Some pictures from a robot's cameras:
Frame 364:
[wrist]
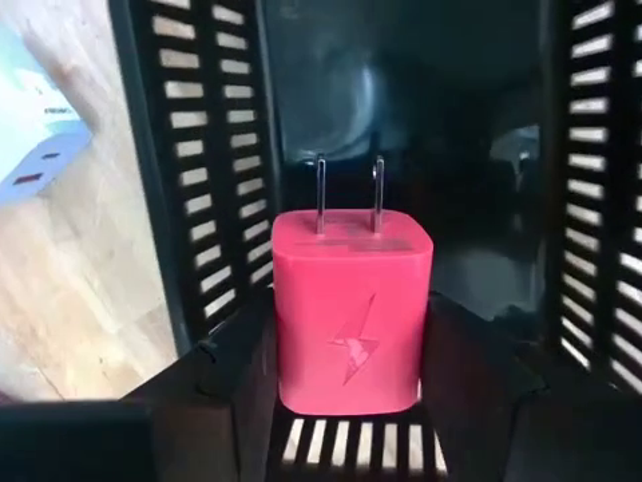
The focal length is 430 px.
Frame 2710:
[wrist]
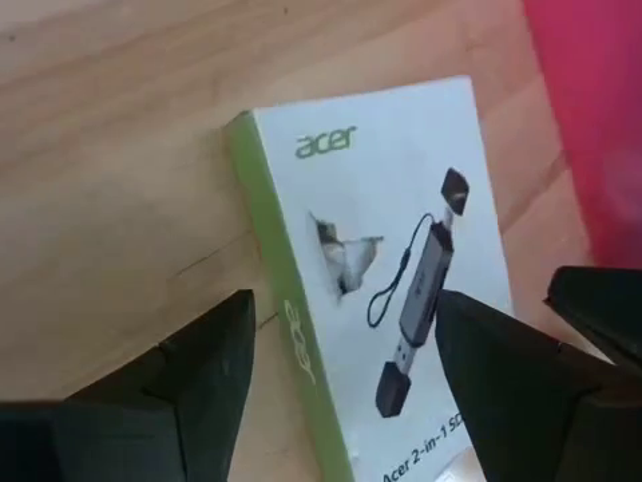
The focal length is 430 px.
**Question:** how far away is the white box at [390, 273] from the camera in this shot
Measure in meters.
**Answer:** around 0.122m

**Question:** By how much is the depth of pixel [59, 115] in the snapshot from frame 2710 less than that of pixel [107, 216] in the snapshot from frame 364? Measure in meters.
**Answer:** 0.075m

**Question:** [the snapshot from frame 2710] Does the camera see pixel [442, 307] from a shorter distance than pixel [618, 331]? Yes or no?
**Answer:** yes

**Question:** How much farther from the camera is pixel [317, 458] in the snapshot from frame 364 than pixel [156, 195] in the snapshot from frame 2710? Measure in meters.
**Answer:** 0.021m

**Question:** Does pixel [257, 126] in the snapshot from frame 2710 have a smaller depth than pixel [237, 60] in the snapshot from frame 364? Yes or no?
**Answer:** yes

